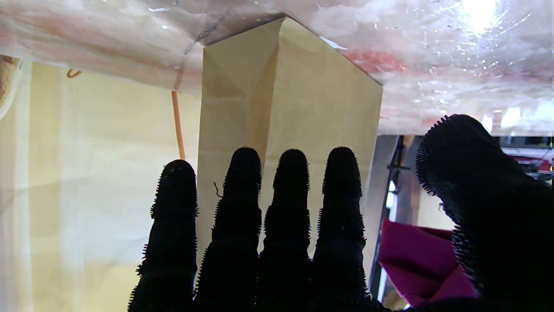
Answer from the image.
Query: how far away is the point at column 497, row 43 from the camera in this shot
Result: 0.186 m
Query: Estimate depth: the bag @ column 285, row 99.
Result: 0.186 m
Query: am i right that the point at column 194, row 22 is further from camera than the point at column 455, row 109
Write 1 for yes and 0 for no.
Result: 0
